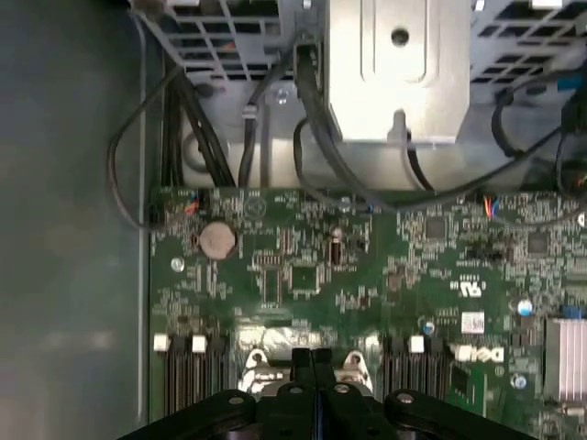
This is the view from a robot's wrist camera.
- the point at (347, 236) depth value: 8.1 in.
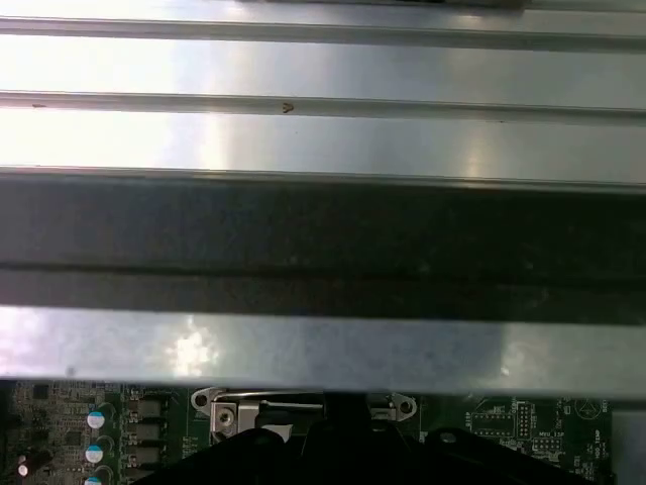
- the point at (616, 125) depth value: 8.5 in.
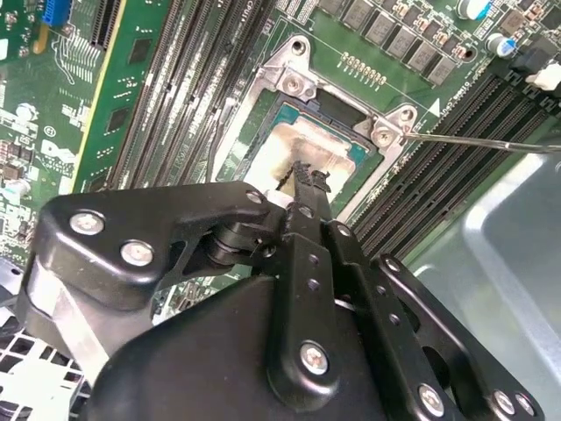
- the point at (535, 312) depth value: 5.3 in.
